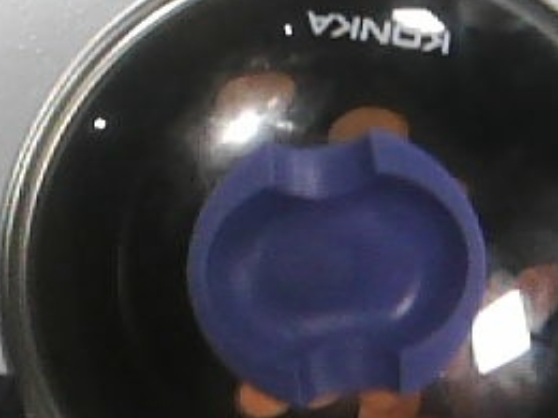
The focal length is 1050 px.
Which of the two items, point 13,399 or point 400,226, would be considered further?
point 400,226

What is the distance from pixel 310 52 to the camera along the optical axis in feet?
0.871

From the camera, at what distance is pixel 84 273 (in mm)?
278

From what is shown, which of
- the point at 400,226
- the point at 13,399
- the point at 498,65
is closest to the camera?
the point at 13,399

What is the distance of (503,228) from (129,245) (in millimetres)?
95

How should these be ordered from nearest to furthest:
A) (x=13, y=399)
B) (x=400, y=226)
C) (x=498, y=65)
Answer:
1. (x=13, y=399)
2. (x=400, y=226)
3. (x=498, y=65)

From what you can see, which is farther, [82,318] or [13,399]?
[82,318]

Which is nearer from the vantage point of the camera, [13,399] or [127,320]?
[13,399]

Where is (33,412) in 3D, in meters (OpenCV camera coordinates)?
(-0.060, 0.050, 0.263)

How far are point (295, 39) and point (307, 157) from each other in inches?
2.21

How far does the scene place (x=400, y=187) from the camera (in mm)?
219

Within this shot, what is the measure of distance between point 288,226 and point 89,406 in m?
0.083

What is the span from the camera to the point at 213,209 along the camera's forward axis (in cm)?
21.7

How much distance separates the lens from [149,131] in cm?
27.2

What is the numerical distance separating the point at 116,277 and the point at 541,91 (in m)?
0.118

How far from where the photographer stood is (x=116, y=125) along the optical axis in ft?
0.900

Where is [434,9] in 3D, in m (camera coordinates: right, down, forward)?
(0.039, -0.050, 0.261)

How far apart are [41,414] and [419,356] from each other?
0.102m

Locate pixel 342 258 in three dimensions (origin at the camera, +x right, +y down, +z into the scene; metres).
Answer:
(0.013, 0.010, 0.219)

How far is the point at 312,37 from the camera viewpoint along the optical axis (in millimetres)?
265

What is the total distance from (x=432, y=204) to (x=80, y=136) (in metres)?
0.103

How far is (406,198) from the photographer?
0.219 metres

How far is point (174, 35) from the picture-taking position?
27.1 centimetres
